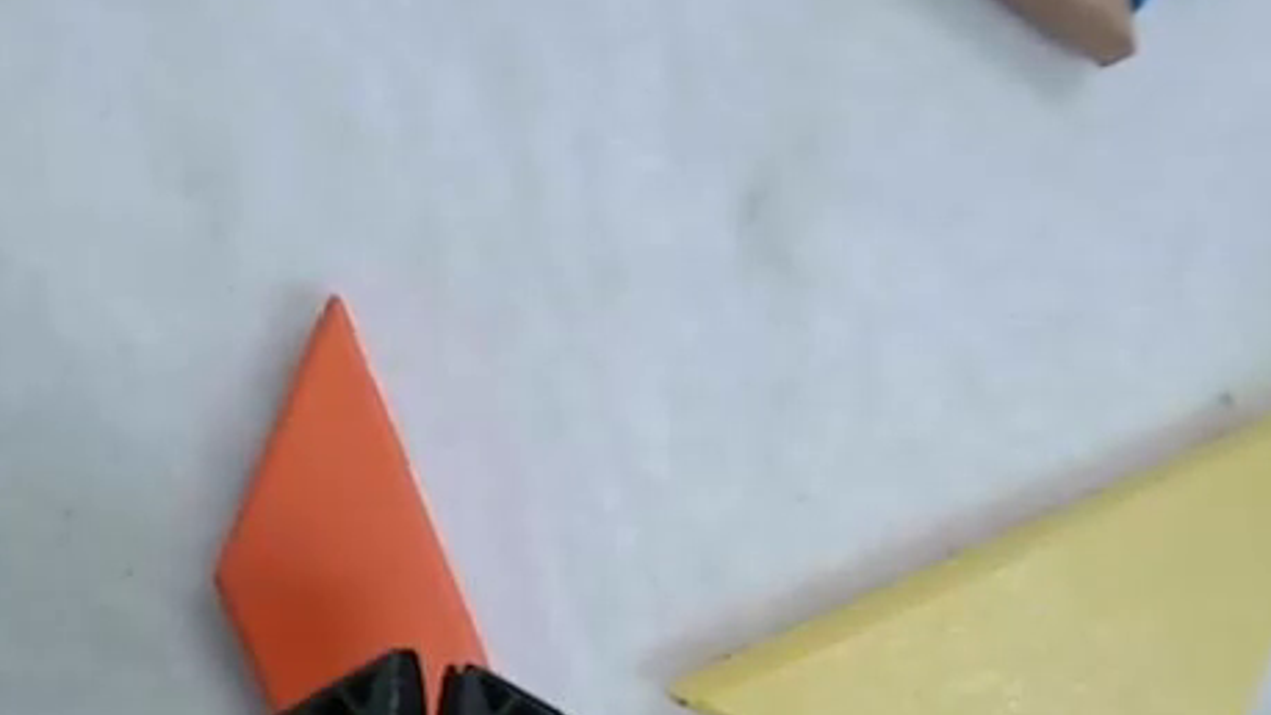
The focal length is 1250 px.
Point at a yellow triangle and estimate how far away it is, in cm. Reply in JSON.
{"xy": [1081, 652], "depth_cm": 16.1}
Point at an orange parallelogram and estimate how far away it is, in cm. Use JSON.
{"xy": [339, 558], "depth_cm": 15.3}
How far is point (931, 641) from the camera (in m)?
0.159
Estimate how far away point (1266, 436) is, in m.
0.159
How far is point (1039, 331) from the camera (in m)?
0.159
